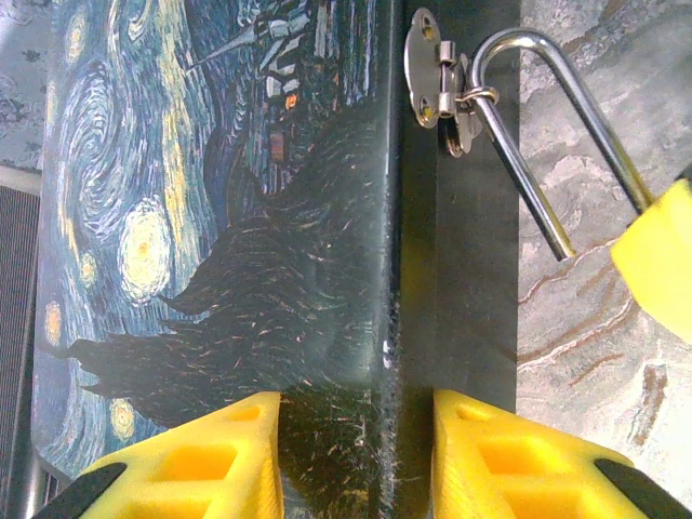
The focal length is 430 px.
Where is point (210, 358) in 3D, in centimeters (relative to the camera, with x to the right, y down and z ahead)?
(-3.3, 2.5, 10.5)

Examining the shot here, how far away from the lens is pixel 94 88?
156mm

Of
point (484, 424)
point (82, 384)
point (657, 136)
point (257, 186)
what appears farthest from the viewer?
point (82, 384)

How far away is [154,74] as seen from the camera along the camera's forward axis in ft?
0.42

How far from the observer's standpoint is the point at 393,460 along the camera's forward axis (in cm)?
7.5

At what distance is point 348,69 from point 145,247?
84 millimetres

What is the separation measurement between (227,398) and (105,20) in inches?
5.64

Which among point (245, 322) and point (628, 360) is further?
point (628, 360)

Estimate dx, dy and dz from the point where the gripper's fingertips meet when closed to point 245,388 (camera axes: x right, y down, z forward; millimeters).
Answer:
(-24, -5, 4)

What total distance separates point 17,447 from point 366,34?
290 millimetres

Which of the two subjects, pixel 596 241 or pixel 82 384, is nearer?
pixel 596 241

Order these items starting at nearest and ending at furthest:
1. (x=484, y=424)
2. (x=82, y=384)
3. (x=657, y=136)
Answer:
(x=484, y=424) < (x=657, y=136) < (x=82, y=384)

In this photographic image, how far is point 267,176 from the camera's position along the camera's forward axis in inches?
3.71

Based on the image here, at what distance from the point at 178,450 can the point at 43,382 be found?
14.3 cm

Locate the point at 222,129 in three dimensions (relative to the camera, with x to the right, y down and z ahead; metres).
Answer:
(-0.030, -0.033, 0.106)

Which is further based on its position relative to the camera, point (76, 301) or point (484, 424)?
point (76, 301)

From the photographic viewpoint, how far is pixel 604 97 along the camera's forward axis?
0.13 meters

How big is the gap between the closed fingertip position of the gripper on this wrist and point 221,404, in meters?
0.03

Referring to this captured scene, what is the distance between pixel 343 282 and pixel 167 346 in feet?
0.21

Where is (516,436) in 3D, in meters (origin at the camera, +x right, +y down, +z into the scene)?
(0.028, 0.029, 0.069)

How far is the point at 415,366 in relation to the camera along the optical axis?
0.08m

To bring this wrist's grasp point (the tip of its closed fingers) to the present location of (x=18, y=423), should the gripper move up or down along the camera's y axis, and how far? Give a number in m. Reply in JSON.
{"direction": "down", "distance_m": 0.058}

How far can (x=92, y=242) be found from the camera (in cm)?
15.1

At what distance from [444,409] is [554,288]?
0.252 feet

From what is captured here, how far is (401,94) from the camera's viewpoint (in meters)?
0.08

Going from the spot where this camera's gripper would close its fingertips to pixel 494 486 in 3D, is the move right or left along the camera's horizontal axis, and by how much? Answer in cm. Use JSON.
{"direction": "right", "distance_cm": 1.8}

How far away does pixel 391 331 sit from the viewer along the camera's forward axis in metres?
0.07
